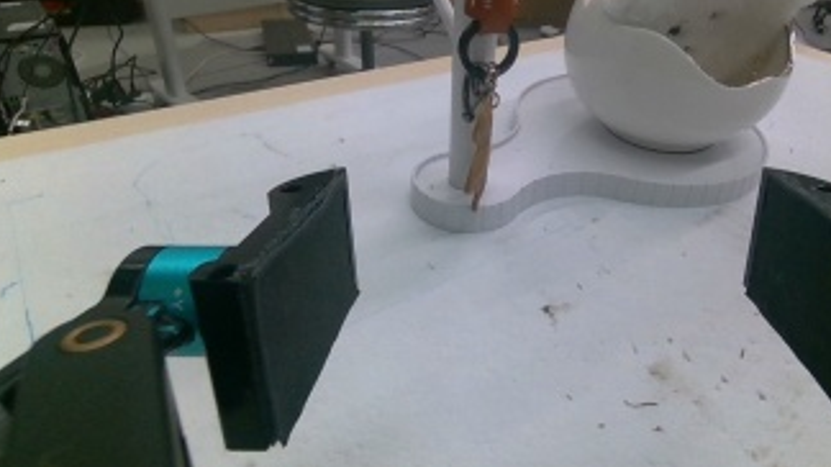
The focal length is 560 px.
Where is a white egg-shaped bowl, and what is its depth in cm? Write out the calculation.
Position in the image: (645, 88)
Endpoints: (569, 19), (767, 112)
Size in pixels = sqrt((767 - 569)^2 + (112 - 19)^2) = 219 px
True size ≈ 12.3 cm
Depth = focal length * true size / size in pixels = 560 * 12.3 / 219 = 31.5 cm
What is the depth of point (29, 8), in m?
1.330
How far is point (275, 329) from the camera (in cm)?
7.3
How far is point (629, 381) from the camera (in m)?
0.209
